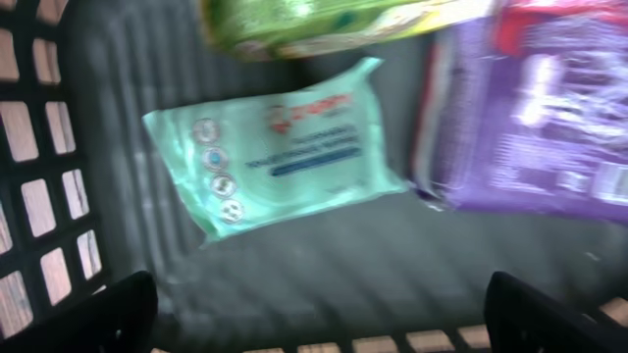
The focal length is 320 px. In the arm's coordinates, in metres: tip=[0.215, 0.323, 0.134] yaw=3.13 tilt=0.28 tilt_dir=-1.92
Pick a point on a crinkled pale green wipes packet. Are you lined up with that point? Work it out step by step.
Crinkled pale green wipes packet: at (273, 157)
Going straight down, the gripper lands at: (298, 208)
Error right in the image: about -0.014 m
Error up in the image: about 0.029 m
Image right, in the arm's axes = (cos(yaw), sin(yaw)) = (cos(3.13), sin(3.13)) = (-1.000, 0.012)
Image up, in the arm's axes = (-sin(yaw), cos(yaw)) = (-0.012, -1.000)
Move = error right * image right + error up * image up = -0.014 * (-1.000, 0.012) + 0.029 * (-0.012, -1.000) = (0.014, -0.029) m
Goal = tip + move = (0.215, 0.323) + (0.014, -0.029) = (0.229, 0.294) m
Distance to move = sqrt(0.014^2 + (-0.029)^2) = 0.032 m
Lined up (within 0.02 m)? 0.032 >= 0.02, so no
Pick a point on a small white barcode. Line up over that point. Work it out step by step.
Small white barcode: at (611, 177)
Going straight down, the gripper lands at: (298, 208)
Error right in the image: about 0.147 m
Error up in the image: about 0.025 m
Image right, in the arm's axes = (cos(yaw), sin(yaw)) = (cos(3.13), sin(3.13)) = (-1.000, 0.012)
Image up, in the arm's axes = (-sin(yaw), cos(yaw)) = (-0.012, -1.000)
Move = error right * image right + error up * image up = 0.147 * (-1.000, 0.012) + 0.025 * (-0.012, -1.000) = (-0.147, -0.023) m
Goal = tip + move = (0.215, 0.323) + (-0.147, -0.023) = (0.068, 0.300) m
Distance to move = sqrt((-0.147)^2 + (-0.023)^2) = 0.149 m
Already lined up (within 0.02 m)? 0.149 >= 0.02, so no
